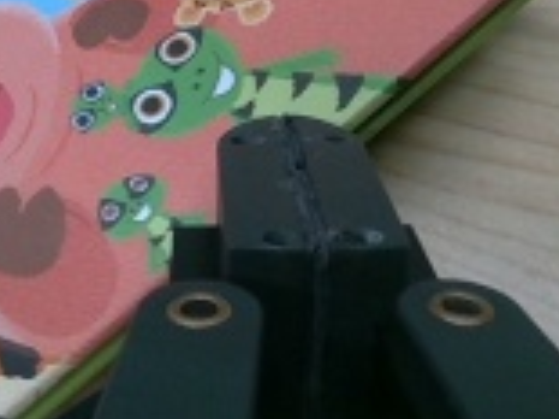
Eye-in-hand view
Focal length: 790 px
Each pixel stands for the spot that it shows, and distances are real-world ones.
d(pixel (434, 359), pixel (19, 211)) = 56 mm
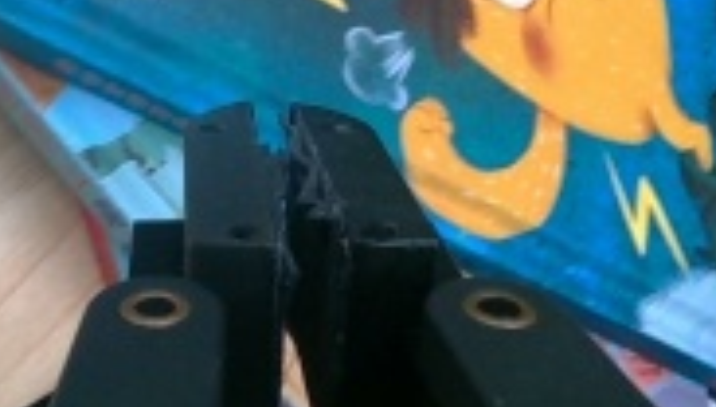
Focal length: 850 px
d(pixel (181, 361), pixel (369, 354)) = 23 mm
